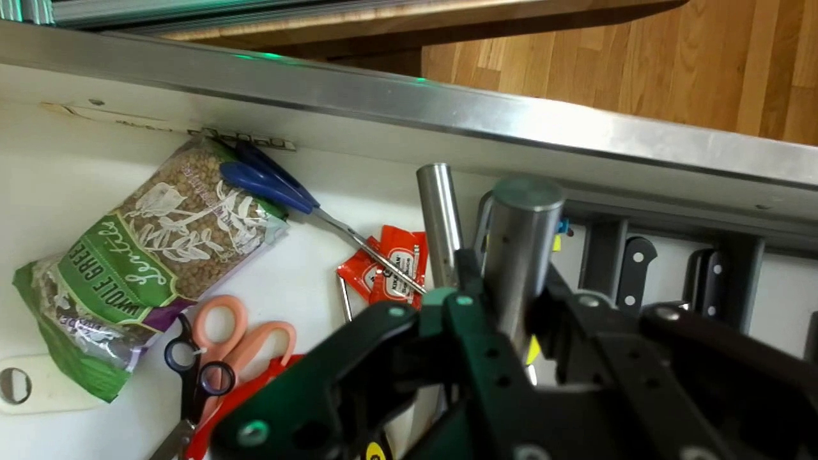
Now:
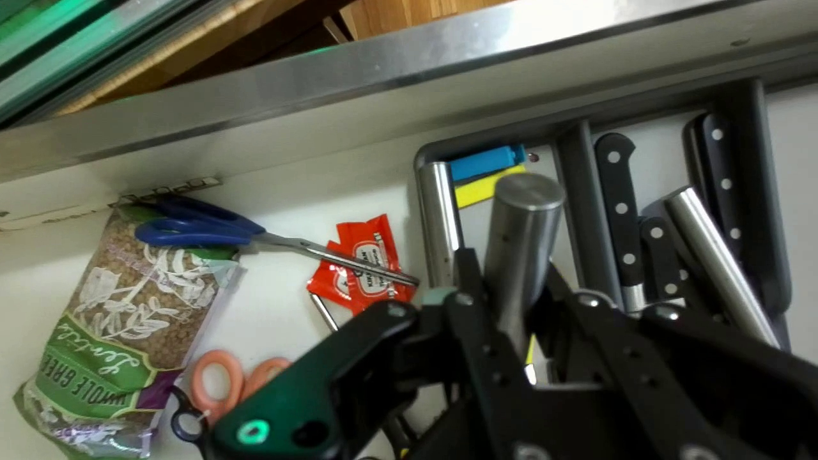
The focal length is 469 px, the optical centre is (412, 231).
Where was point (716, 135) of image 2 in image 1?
[716, 269]
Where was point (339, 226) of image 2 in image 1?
[385, 227]
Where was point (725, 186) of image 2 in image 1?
[709, 312]
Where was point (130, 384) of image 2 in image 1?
[148, 298]
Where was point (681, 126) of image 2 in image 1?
[691, 251]
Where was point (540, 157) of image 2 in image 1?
[574, 234]
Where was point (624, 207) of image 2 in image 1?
[632, 300]
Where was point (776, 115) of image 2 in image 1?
[767, 271]
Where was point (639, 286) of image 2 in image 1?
hidden
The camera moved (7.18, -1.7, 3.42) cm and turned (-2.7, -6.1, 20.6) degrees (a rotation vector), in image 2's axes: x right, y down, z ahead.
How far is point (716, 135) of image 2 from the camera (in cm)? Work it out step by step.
In image 1: (716, 269)
Lens distortion: small
With the camera's turn undone = (716, 269) rotated by (2.7, 6.1, -20.6) degrees = (782, 122)
Parallax in x = 782 − 716 = 66 px
Pixels from centre = 782 − 412 = 370 px
Depth = (focal length × move right − pixels from centre × move ahead) / parallax = (469 × 7.18 − 370 × 3.42) / 66 = (3367.42 − 1265.4) / 66 = 2102.02 / 66 = 31.8 cm
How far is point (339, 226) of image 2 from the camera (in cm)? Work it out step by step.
In image 1: (385, 227)
Lens distortion: small
With the camera's turn undone = (385, 227) rotated by (2.7, 6.1, -20.6) degrees = (430, 206)
Parallax in x = 430 − 339 = 91 px
Pixels from centre = 430 − 412 = 18 px
Depth = (focal length × move right − pixels from centre × move ahead) / parallax = (469 × 7.18 − 18 × 3.42) / 91 = (3367.42 − 61.56) / 91 = 3305.86 / 91 = 36.3 cm
